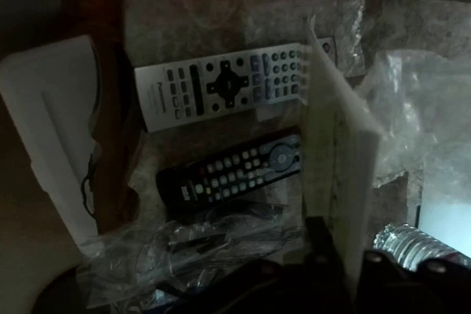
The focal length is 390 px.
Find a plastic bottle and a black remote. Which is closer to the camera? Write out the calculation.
Plastic bottle: pixel (423, 246), depth ≈ 47.1 cm
Black remote: pixel (235, 168), depth ≈ 35.5 cm
Comparison: 35.5 < 47.1
Closer: black remote
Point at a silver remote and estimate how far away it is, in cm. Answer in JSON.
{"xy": [224, 89], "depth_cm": 32.0}
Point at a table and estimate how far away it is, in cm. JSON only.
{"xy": [177, 31], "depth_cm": 30.7}
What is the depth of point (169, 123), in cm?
31.2
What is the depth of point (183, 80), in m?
0.30
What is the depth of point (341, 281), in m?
0.11
